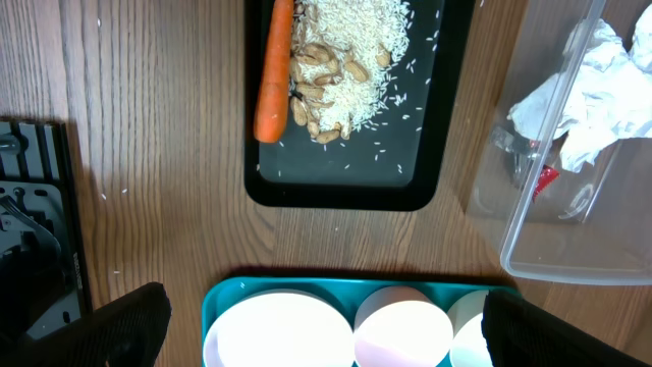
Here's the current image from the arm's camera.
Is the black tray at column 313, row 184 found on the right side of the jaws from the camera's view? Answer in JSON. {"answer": false}
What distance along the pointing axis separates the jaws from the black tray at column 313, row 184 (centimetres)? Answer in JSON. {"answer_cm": 24.9}
